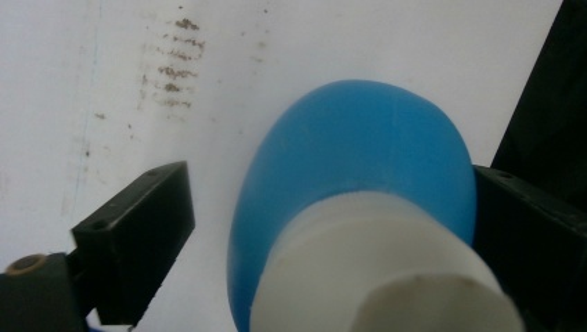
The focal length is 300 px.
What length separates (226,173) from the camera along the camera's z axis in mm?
230

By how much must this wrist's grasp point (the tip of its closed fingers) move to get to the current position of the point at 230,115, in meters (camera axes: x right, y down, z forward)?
(-0.056, -0.045, 0.108)

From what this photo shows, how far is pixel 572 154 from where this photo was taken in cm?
33.5

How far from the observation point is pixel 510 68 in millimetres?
206

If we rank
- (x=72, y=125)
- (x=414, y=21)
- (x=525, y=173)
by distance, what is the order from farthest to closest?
(x=525, y=173) > (x=72, y=125) > (x=414, y=21)

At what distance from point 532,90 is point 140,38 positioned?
38.8 centimetres

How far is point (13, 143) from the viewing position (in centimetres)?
23.4

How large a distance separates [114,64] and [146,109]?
39mm

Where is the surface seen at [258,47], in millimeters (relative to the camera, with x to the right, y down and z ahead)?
(-25, -84, 212)

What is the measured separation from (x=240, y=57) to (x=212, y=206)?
0.375ft

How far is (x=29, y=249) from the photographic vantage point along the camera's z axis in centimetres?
25.0

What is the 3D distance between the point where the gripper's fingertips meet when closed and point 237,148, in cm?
12.5

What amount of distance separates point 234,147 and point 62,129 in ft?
0.441

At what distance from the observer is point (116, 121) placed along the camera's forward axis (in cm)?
22.6

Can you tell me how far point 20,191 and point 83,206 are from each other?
2.10 inches

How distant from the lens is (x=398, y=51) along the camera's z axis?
0.681ft

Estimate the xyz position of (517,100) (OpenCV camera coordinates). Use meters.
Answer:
(0.157, -0.047, 0.210)

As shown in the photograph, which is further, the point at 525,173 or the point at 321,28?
the point at 525,173

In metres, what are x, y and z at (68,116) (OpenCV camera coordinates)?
(-0.172, -0.038, 0.228)

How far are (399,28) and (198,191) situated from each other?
0.616 feet

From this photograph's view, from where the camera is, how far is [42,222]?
24.5 cm

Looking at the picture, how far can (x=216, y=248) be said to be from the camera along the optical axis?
9.51 inches

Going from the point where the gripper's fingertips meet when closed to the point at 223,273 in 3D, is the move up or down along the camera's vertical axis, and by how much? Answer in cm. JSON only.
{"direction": "down", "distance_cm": 8.0}

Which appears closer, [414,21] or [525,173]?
[414,21]

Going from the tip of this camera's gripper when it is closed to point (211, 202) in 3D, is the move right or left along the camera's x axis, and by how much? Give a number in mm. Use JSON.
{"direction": "left", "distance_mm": 74}

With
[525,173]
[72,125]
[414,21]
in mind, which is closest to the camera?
[414,21]
